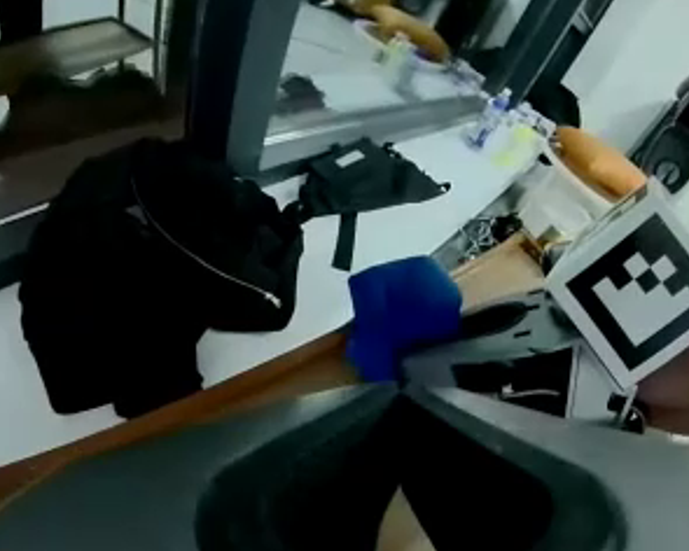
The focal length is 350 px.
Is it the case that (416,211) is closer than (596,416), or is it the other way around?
(596,416)

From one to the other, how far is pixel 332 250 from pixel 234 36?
41.7 centimetres

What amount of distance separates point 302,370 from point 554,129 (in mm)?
2016

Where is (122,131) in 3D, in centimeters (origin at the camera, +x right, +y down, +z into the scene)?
(-40.4, -24.1, 55.4)

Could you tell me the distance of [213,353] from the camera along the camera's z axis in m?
0.496

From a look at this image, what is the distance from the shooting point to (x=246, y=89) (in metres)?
0.452

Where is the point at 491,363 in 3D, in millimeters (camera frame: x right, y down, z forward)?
(79, 50, 183)

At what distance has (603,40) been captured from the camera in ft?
5.656

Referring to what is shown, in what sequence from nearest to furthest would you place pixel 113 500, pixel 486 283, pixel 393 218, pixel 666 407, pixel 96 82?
pixel 113 500 → pixel 666 407 → pixel 486 283 → pixel 96 82 → pixel 393 218

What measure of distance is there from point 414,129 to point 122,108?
0.873m

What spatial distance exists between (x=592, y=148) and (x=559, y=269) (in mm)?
1676

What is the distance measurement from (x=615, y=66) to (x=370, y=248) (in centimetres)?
257.1

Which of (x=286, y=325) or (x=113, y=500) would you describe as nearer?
(x=113, y=500)

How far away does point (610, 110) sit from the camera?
201.6 cm

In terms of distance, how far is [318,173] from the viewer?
29.05 inches

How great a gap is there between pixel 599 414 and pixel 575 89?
2.842 meters

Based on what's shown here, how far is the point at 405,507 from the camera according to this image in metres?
0.209

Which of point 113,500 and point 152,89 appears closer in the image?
point 113,500

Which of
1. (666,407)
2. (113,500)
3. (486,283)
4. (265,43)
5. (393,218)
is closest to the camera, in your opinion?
(113,500)

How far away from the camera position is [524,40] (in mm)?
1384

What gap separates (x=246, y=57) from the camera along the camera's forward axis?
0.408 metres

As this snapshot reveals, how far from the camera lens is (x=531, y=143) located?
47.76 inches

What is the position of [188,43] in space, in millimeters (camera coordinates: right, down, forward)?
(-262, -359, 473)
